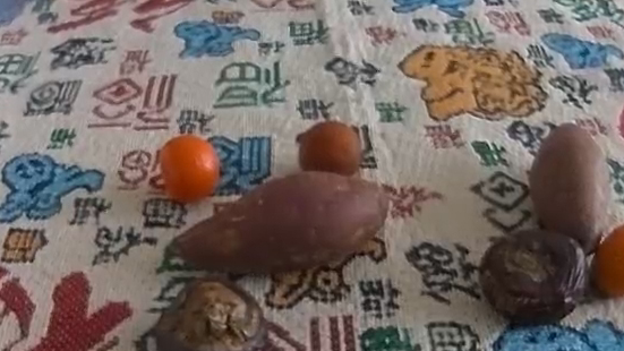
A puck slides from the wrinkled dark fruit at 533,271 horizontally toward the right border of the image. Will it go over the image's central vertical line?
No

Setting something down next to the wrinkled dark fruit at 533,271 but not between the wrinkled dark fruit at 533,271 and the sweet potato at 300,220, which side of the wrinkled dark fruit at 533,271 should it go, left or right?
Right

